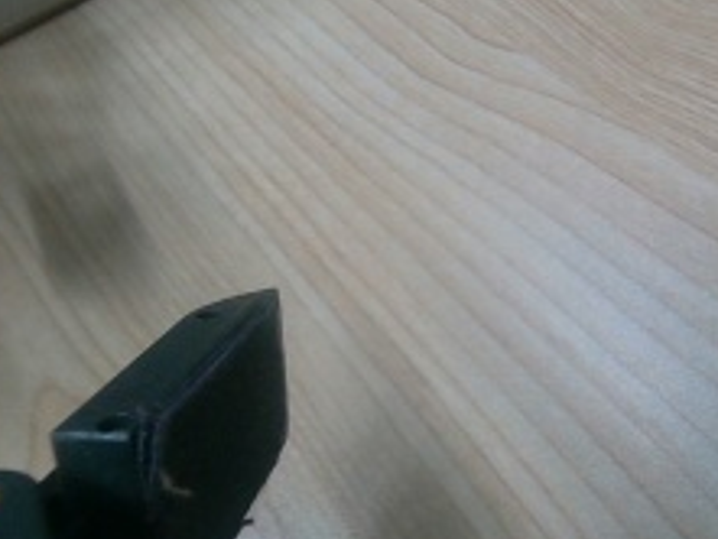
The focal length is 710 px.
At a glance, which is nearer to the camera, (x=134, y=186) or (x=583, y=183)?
(x=583, y=183)

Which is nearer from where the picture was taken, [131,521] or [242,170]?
[131,521]

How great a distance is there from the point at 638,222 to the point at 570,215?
1.4 centimetres

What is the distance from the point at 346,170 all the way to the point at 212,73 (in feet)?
0.199

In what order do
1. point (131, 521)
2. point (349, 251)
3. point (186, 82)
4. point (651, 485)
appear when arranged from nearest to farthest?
point (131, 521), point (651, 485), point (349, 251), point (186, 82)

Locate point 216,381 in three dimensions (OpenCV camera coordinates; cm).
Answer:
(-1.5, 1.2, 7.8)

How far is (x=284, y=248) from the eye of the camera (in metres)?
0.158

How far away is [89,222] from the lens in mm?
181

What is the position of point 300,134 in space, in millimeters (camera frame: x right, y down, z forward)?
(-13, -33, 179)

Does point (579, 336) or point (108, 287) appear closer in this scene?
point (579, 336)

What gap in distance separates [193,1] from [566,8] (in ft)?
0.377

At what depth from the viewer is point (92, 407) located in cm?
7.0

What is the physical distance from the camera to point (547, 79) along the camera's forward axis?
16.6cm

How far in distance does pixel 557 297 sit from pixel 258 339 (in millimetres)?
64

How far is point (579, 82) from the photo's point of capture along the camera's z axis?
0.532 feet

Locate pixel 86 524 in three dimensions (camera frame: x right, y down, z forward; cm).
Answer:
(-2.4, 2.3, 6.8)

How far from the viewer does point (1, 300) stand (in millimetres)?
174

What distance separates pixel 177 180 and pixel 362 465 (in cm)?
9.2

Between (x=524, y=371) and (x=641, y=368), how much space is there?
0.020 m

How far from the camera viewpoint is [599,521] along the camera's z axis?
0.103 metres

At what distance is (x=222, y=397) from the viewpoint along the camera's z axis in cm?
8.0

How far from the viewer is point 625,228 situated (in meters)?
0.134

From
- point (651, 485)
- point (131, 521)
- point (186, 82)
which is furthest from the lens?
point (186, 82)
